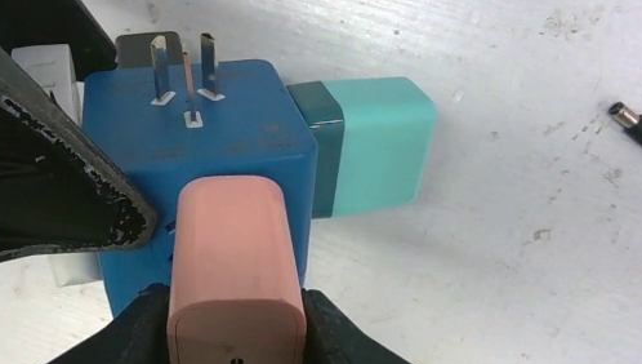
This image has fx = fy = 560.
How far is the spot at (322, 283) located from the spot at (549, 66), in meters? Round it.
The distance is about 0.13 meters.
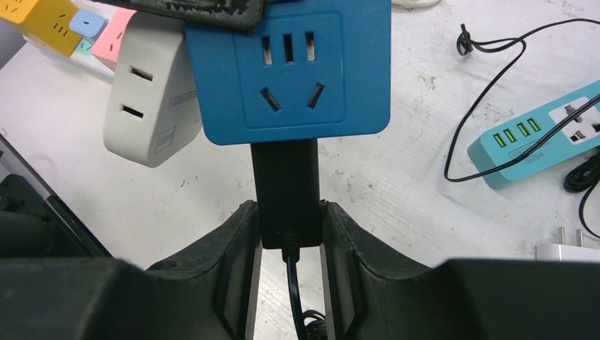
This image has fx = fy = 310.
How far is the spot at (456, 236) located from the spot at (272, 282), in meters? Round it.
The distance is about 0.17 meters.
